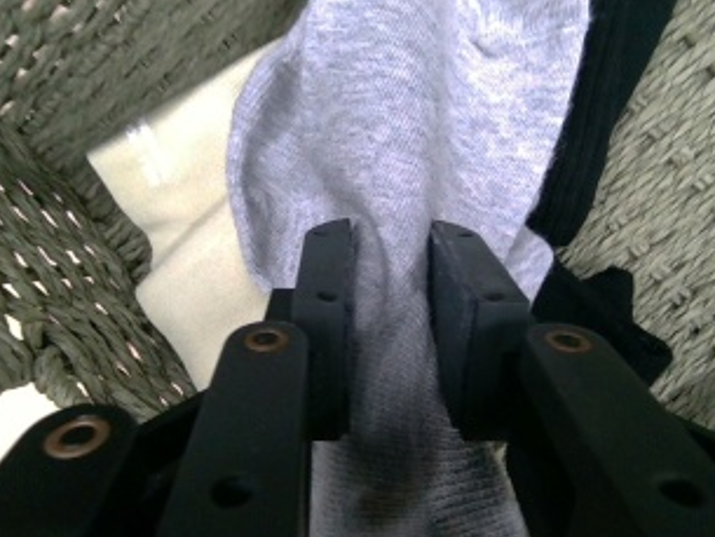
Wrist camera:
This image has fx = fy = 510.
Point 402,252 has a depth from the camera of ten centimetres.
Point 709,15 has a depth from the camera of fifteen centimetres.
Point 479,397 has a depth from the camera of eight centimetres.
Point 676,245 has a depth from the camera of sixteen centimetres.
